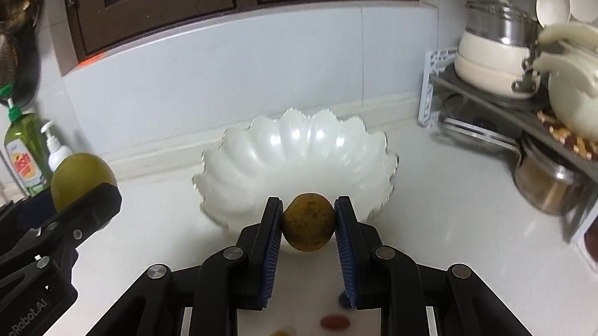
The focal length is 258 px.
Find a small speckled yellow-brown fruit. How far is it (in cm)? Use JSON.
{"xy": [309, 222], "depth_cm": 10.4}
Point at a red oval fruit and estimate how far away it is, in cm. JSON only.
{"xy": [335, 322], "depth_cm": 20.7}
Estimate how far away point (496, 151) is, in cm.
42.4
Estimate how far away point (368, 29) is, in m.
0.44
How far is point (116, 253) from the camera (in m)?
0.28
